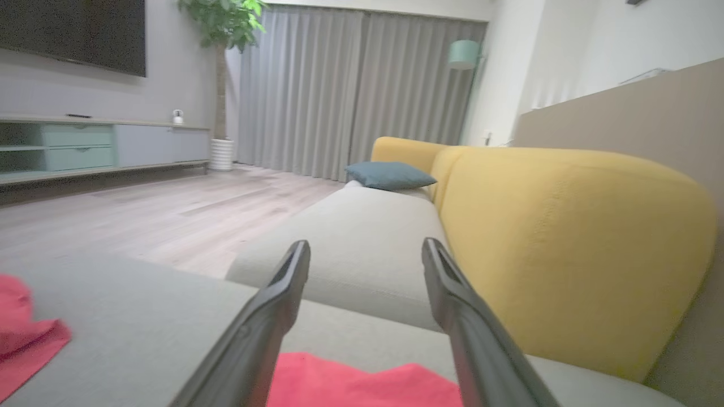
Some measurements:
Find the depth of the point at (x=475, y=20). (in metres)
Around 3.068 metres.

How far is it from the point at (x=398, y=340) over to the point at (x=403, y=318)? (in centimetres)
I'd say 18.8 centimetres.

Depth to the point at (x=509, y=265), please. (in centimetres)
It's 49.9 centimetres away.

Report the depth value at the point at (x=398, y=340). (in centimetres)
I'd say 38.6 centimetres.

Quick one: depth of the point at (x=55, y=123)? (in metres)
Its depth is about 1.606 metres.

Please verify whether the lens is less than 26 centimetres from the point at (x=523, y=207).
nope

